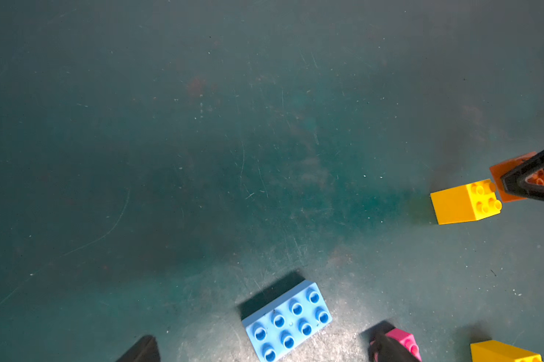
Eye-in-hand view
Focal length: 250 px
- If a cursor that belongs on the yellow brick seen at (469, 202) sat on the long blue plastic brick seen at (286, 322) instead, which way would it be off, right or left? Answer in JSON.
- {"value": "left"}
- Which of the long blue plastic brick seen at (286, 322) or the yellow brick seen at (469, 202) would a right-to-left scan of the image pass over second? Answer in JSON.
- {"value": "the long blue plastic brick"}
